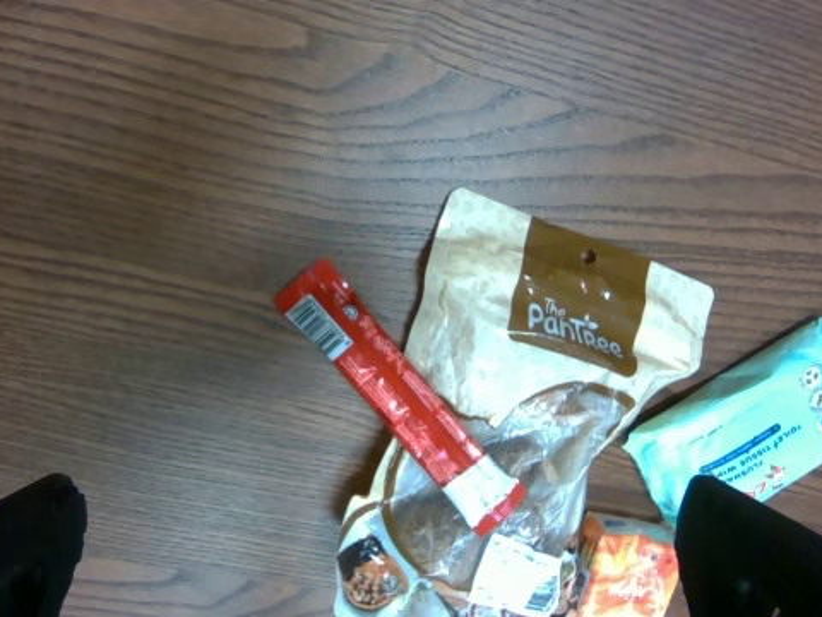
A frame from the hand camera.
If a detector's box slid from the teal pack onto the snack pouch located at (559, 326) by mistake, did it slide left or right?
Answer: Left
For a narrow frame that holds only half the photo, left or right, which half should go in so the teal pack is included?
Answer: Right
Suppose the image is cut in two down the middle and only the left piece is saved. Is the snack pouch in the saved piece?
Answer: No
